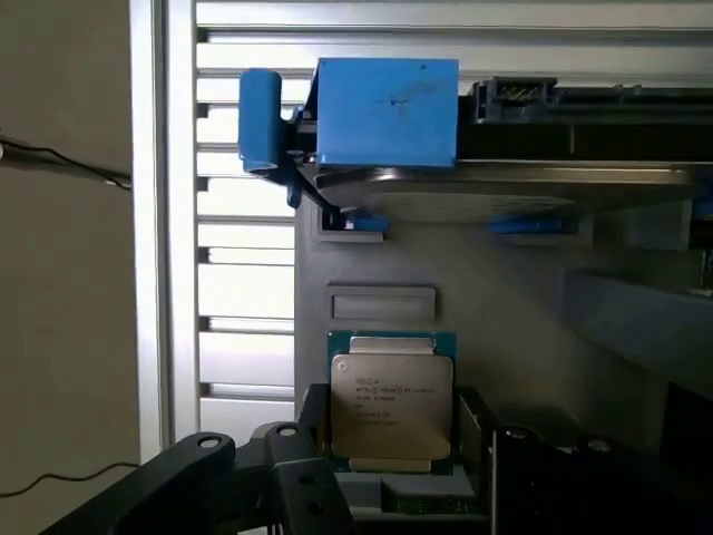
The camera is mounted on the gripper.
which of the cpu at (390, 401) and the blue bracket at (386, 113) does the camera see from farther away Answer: cpu
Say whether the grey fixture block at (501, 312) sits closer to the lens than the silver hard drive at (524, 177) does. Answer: No
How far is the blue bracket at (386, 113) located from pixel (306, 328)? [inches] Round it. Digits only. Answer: 7
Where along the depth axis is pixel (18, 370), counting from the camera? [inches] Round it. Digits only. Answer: 45
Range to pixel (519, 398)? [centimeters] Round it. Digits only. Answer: 24
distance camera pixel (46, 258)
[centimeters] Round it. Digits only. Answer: 110
